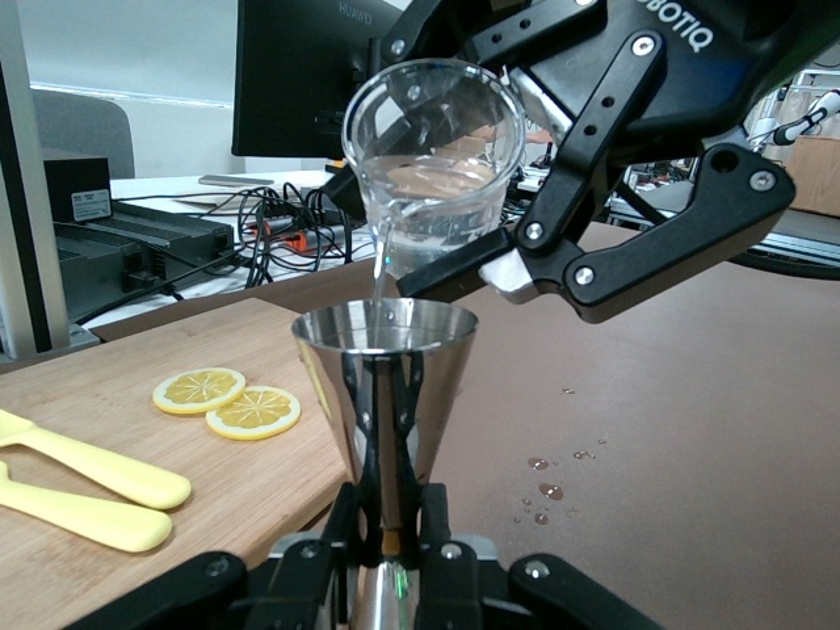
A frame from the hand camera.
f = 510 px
Prompt: Looking from the bottom of the picture upward, is the jigger seen later than the cup?
Response: no

Prompt: If you cropped rows off the top of the photo one at a time, which of the jigger or the cup would disappear first?
Response: the cup

Prompt: Is the claim 'the jigger is nearer the camera than the cup' true?
Response: yes

